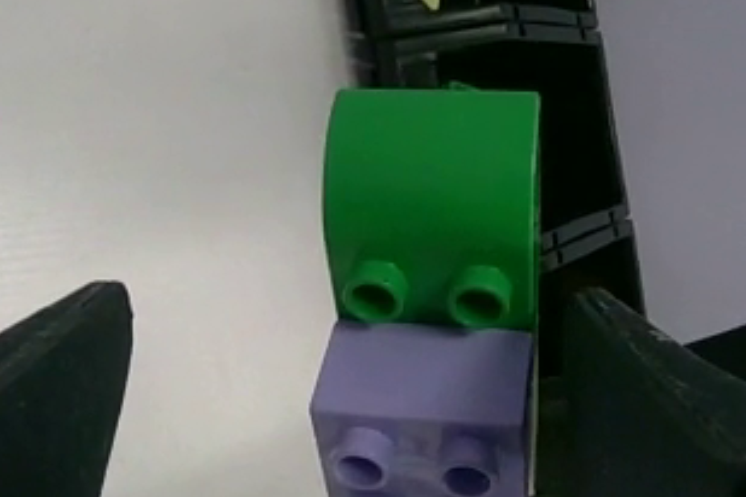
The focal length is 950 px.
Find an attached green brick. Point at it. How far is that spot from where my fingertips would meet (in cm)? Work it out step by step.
Where the fingertips would meet: at (339, 306), depth ≈ 14.9 cm
Attached green brick: at (433, 184), depth ≈ 13.6 cm
Ahead = object depth - fingertip depth = 13.6 - 14.9 = -1.3 cm
Right of the fingertips ≈ 1.4 cm
Down from the fingertips ≈ -1.9 cm
Total distance = sqrt(ahead^2 + right^2 + down^2) = sqrt((-1.3)^2 + 1.4^2 + (-1.9)^2) = 2.7 cm
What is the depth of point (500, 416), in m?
0.13
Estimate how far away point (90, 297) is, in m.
0.14
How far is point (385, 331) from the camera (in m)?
0.15
